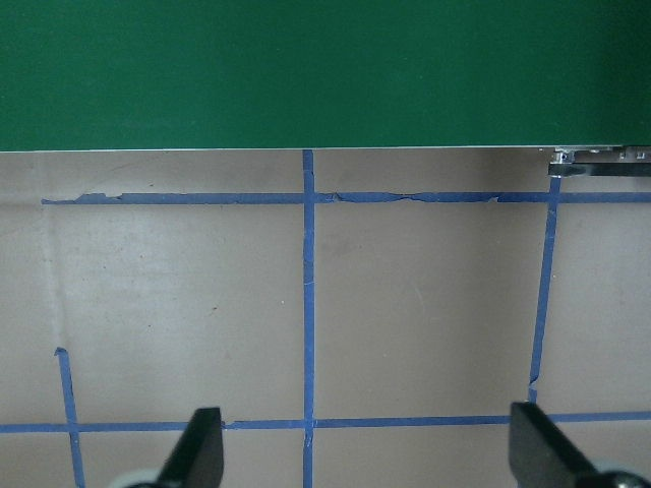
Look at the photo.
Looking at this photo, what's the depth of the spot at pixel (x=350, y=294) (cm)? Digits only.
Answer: 47.4
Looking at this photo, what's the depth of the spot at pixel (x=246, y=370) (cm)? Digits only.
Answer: 48.7
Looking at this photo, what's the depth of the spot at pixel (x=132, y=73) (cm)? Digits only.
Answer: 35.5
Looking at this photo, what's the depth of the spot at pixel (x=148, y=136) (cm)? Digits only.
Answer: 36.4
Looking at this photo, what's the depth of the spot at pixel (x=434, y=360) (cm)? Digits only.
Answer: 49.3
